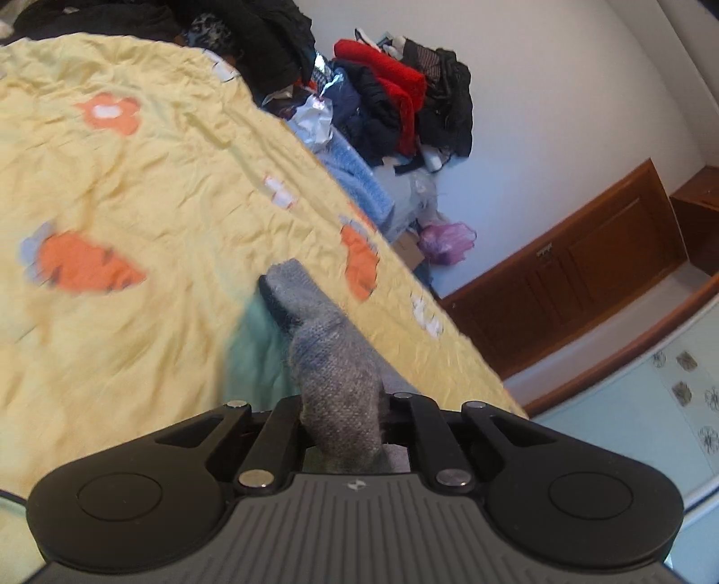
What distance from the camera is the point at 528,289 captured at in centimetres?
224.4

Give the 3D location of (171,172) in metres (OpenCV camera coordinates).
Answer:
(-0.178, -0.123, 0.276)

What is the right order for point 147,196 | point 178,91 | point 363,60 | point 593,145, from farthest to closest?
1. point 593,145
2. point 363,60
3. point 178,91
4. point 147,196

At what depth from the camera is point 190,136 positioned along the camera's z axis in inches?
12.56

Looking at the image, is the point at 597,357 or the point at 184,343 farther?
the point at 597,357

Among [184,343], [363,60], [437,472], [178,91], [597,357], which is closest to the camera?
[437,472]

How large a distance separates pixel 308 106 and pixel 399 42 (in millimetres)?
1355

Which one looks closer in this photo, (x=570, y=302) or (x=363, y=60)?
(x=363, y=60)

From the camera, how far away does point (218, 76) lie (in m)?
0.411

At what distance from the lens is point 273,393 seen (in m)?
0.251

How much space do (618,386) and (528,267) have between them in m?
1.236

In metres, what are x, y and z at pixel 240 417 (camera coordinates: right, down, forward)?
(-0.032, 0.033, 0.086)

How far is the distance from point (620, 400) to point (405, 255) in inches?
54.98

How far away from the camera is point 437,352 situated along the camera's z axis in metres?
0.559

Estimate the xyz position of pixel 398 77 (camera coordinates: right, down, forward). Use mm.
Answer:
(201, -1021, 1306)

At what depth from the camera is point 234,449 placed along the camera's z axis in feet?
0.249

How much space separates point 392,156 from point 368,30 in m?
1.145

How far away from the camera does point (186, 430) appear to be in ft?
0.250

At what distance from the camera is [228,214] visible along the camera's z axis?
314mm

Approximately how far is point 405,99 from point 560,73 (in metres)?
1.308

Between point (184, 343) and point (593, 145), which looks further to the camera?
point (593, 145)

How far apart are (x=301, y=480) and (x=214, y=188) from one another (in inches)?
12.74

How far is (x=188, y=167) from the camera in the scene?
295 millimetres
